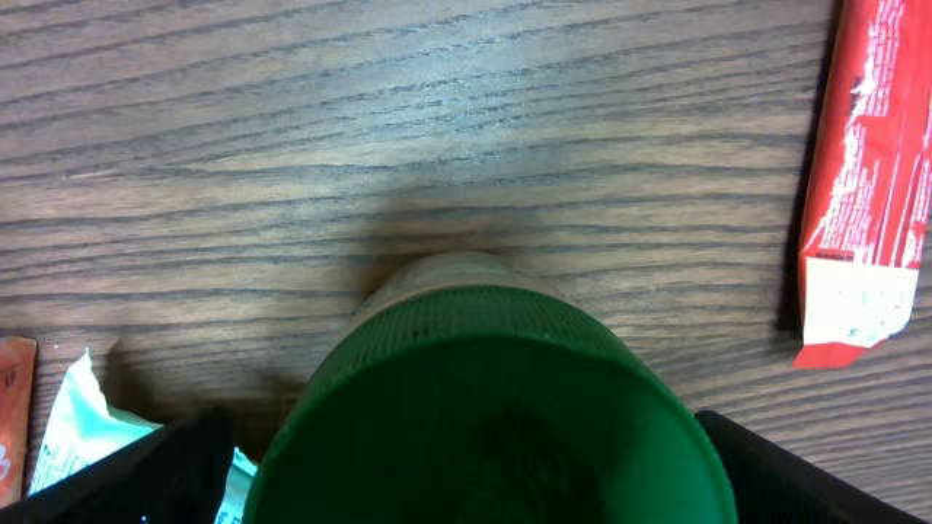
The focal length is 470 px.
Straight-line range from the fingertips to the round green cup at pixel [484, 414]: 42 mm.
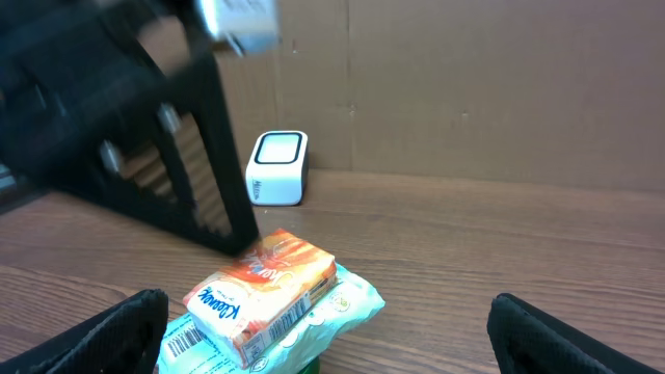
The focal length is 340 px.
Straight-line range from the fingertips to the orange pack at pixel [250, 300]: 93 mm.
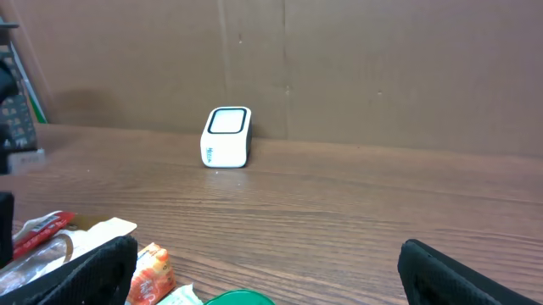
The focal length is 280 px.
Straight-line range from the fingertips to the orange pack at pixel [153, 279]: 228 mm.
